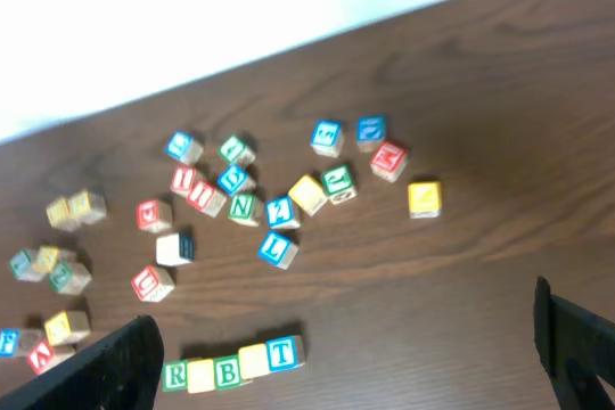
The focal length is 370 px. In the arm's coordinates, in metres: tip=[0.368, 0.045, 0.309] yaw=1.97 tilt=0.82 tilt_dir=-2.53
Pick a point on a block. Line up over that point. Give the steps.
Block: at (306, 194)
Going straight down, the gripper lands at: (404, 345)
Gap right in the image ≈ -0.100 m
Gap up in the image ≈ 0.160 m
Image right, in the arm's axes = (cos(yaw), sin(yaw)) = (cos(1.97), sin(1.97)) = (-0.389, 0.921)
Image up, in the arm's axes = (-sin(yaw), cos(yaw)) = (-0.921, -0.389)
Move = gap right × image right + gap up × image up = -0.100 × (-0.389, 0.921) + 0.160 × (-0.921, -0.389) = (-0.108, -0.154) m
New position = tip + move = (0.368, 0.045) + (-0.108, -0.154) = (0.260, -0.109) m
Length of the move = √((-0.108)² + (-0.154)²) = 0.188 m
Lined up before moving (within 0.02 m)? 0.188 ≥ 0.02, so no
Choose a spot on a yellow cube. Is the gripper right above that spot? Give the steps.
Yellow cube: at (425, 191)
Going straight down, the gripper lands at: (404, 345)
Gap right in the image ≈ 0.032 m
Gap up in the image ≈ 0.153 m
Image right, in the arm's axes = (cos(yaw), sin(yaw)) = (cos(1.97), sin(1.97)) = (-0.389, 0.921)
Image up, in the arm's axes = (-sin(yaw), cos(yaw)) = (-0.921, -0.389)
Move = gap right × image right + gap up × image up = 0.032 × (-0.389, 0.921) + 0.153 × (-0.921, -0.389) = (-0.153, -0.030) m
New position = tip + move = (0.368, 0.045) + (-0.153, -0.030) = (0.215, 0.015) m
Length of the move = √((-0.153)² + (-0.030)²) = 0.156 m
Lined up (within 0.02 m)? 0.156 ≥ 0.02, so no
